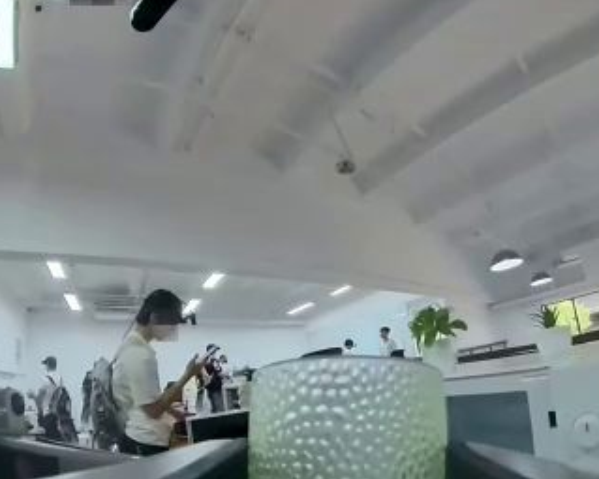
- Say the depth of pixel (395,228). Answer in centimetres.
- 472.5 cm.
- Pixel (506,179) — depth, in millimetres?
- 3577 mm.
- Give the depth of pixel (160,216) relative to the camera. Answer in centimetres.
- 290.2 cm.
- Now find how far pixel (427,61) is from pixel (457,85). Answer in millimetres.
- 524 mm.
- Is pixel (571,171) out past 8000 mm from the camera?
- No.
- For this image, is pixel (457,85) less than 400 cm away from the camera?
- Yes.
